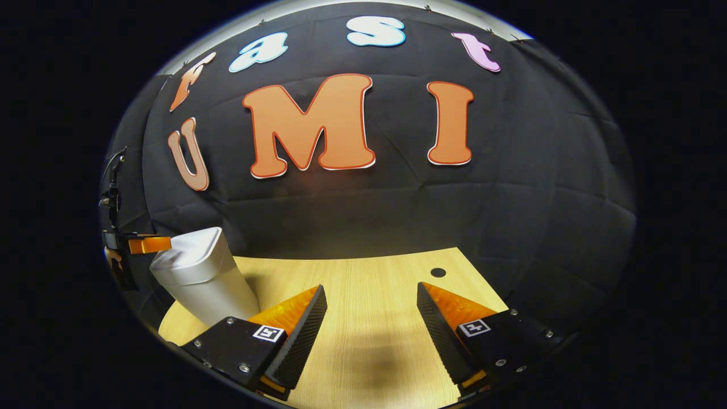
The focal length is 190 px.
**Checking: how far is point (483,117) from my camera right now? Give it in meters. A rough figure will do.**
roughly 0.42 m

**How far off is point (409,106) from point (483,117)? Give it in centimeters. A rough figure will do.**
roughly 27 cm

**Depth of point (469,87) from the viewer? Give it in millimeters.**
roughly 372 mm

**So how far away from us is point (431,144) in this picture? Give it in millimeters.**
roughly 468 mm

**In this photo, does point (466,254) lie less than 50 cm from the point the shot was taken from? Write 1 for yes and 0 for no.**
0

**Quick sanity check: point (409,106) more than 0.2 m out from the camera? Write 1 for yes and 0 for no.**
1

